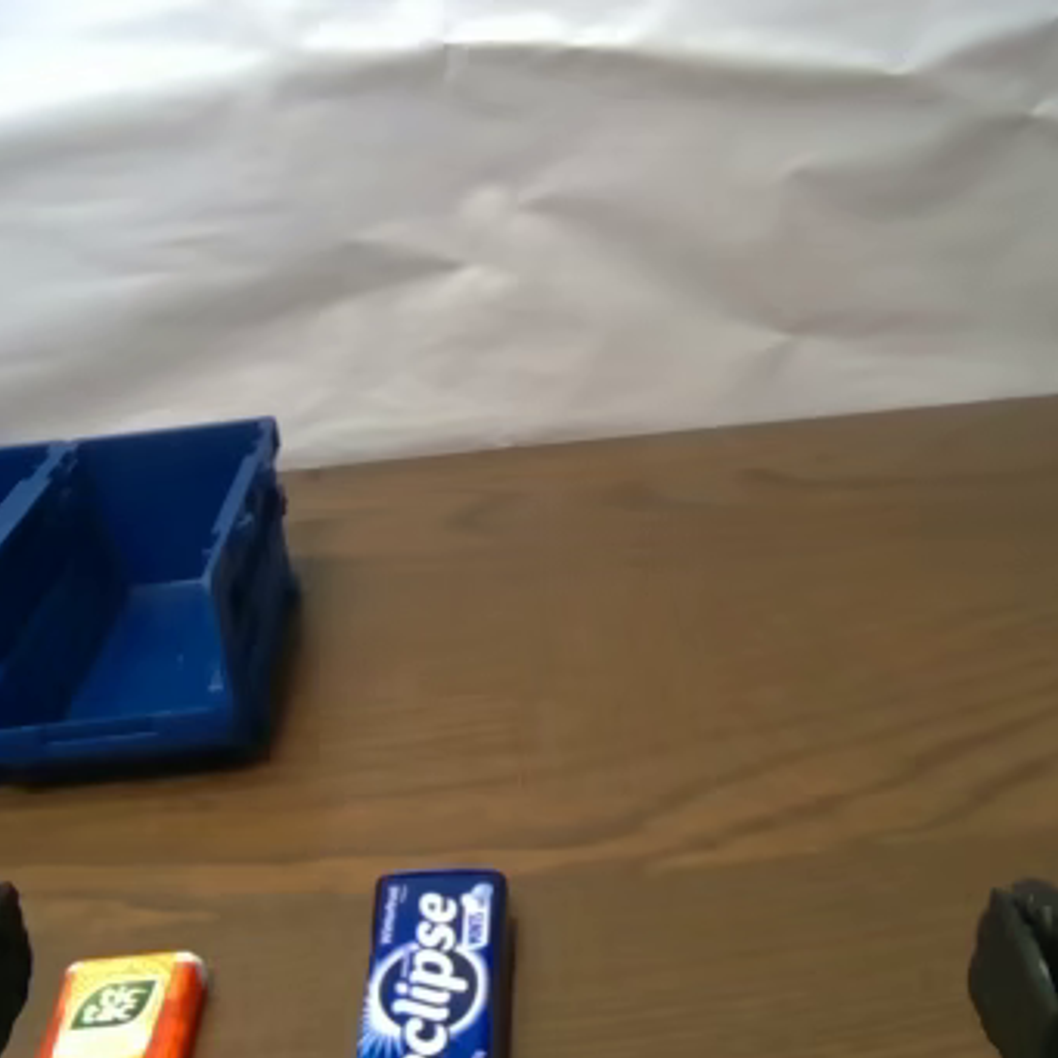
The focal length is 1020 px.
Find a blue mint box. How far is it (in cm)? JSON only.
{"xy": [439, 972], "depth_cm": 26.7}
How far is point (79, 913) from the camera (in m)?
0.329
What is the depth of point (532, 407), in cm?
61.2
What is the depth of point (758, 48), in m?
0.520
